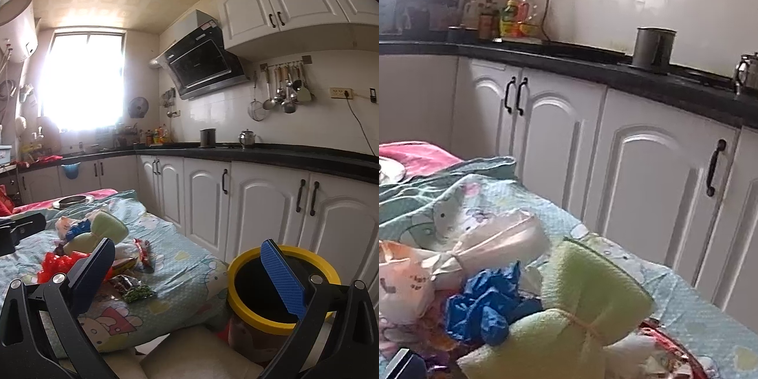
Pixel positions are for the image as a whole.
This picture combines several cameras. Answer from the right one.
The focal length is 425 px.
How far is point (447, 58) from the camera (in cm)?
152.8
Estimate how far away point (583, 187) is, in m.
1.22
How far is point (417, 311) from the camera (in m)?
0.29
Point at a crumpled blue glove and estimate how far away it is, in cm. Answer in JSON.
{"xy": [485, 305], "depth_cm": 26.1}
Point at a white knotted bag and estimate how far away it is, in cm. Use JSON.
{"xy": [417, 278], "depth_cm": 29.5}
